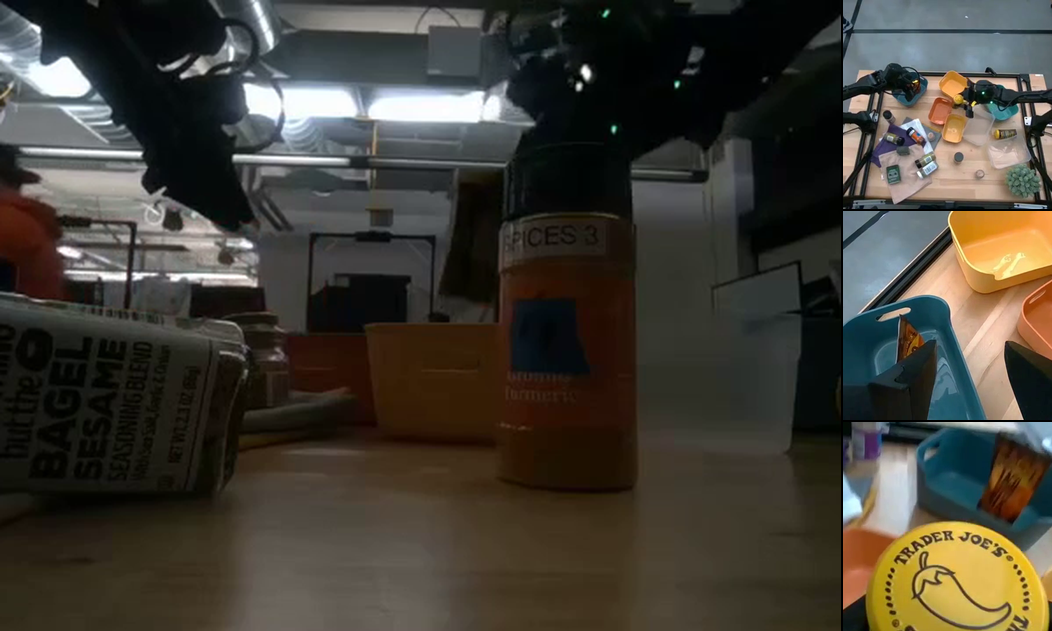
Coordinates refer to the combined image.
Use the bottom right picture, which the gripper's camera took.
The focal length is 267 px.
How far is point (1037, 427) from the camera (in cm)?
299.1
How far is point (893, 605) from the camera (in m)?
0.068
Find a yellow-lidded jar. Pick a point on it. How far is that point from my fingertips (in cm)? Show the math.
Where the fingertips would meet: pixel (941, 600), depth ≈ 10.9 cm
Yellow-lidded jar: pixel (957, 607), depth ≈ 6.7 cm
Forward = object depth − fingertip depth = 6.7 − 10.9 = -4.2 cm
Right of the fingertips ≈ 0.0 cm
Down from the fingertips ≈ -0.5 cm
Distance = √(forward² + right² + down²) = √((-4.2)² + 0.0² + (-0.5)²) = 4.2 cm
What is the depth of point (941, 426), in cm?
55.8
